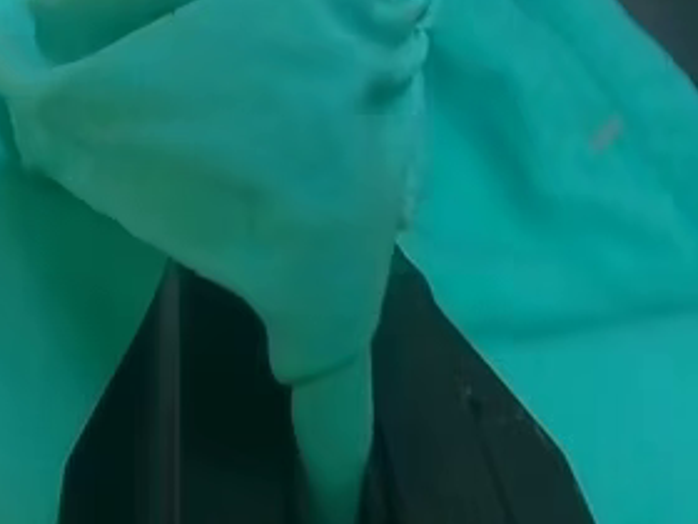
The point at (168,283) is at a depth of 0.07 m.
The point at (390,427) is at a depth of 0.06 m.
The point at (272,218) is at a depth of 0.06 m.
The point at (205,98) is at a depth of 0.07 m.
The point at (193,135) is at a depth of 0.07 m.
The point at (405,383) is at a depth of 0.07 m.
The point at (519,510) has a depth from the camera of 0.06 m.
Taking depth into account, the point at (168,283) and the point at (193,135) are 0.01 m apart.
